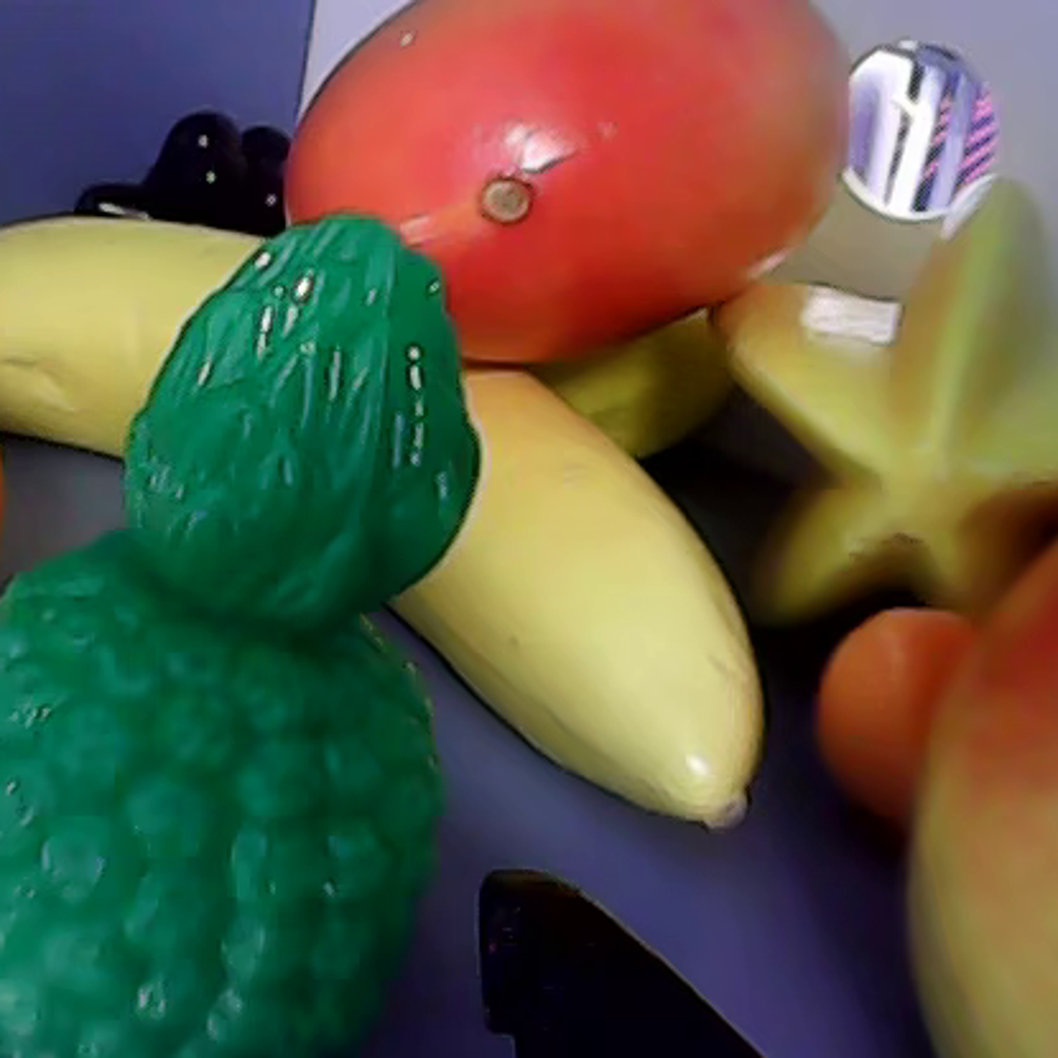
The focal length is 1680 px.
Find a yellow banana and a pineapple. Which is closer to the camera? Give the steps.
Yellow banana: pixel (585, 613), depth ~ 18.3 cm
Pineapple: pixel (177, 865), depth ~ 11.5 cm
Depths: 11.5 < 18.3
Closer to the camera: pineapple
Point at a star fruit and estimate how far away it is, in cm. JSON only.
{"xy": [931, 434], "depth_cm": 18.6}
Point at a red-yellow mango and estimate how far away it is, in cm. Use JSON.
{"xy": [585, 166], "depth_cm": 18.0}
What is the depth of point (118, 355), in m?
0.227
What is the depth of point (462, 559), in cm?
19.3
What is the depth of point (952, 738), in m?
0.150
